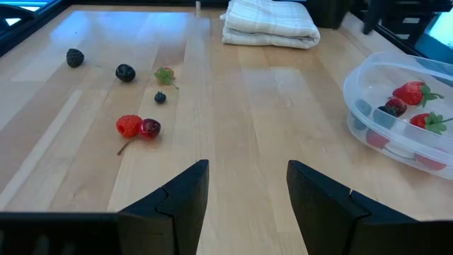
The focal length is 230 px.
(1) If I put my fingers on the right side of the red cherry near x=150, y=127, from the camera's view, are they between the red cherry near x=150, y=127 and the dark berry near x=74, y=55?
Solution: no
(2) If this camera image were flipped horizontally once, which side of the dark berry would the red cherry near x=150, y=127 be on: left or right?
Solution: left
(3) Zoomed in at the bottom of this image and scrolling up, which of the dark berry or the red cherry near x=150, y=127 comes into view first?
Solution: the red cherry
